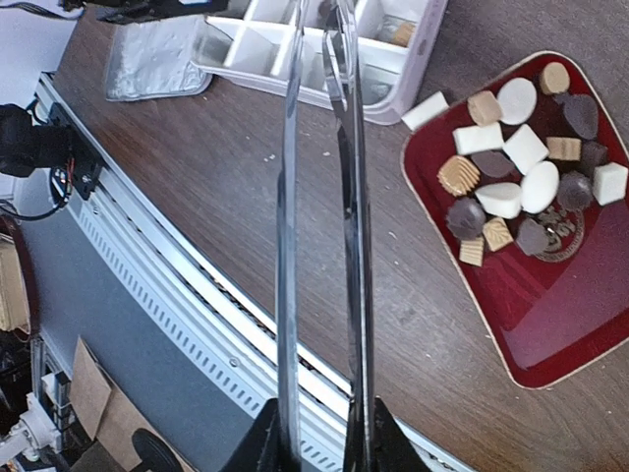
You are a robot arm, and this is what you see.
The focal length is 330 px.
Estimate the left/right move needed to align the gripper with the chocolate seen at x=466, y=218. right by 10.3 centimeters
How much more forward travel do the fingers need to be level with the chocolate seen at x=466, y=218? approximately 14.7 centimeters
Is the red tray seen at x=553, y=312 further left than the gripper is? no
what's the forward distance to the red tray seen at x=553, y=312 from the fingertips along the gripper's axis approximately 11.8 centimeters
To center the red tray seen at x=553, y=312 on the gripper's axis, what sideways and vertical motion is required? right by 19.2 centimeters, down by 6.3 centimeters
